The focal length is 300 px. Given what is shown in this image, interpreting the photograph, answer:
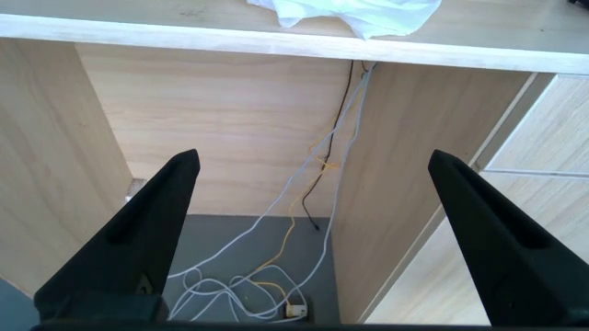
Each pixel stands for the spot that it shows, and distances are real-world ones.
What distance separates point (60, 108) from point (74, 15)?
568 millimetres

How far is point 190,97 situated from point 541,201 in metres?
0.787

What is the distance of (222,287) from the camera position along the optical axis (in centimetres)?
104.0

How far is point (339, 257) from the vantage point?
1.053 metres

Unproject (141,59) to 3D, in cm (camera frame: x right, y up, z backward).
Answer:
(-37.6, 29.0, -73.4)

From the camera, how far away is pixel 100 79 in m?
0.767

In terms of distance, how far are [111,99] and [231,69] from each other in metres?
0.342

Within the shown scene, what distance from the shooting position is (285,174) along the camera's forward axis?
1.043 meters

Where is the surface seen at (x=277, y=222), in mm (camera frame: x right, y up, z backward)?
(-67, -178, -1193)

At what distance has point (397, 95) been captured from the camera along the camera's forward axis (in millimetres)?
611

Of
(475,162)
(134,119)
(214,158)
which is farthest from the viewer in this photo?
(214,158)

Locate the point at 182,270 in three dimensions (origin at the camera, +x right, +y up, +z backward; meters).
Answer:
(-0.393, -0.329, -1.065)

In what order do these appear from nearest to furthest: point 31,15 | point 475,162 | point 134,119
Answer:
1. point 31,15
2. point 475,162
3. point 134,119

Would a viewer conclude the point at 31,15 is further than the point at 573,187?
No

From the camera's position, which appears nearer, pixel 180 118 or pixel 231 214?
pixel 180 118

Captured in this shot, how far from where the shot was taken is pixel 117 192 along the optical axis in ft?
3.009

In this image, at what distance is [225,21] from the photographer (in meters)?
0.243

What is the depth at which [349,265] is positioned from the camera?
3.067 ft

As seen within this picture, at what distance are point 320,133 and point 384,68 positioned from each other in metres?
0.289

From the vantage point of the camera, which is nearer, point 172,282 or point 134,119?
point 134,119

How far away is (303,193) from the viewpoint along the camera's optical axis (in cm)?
111.3

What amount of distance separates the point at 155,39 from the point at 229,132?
0.670 meters

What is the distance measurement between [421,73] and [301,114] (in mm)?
401
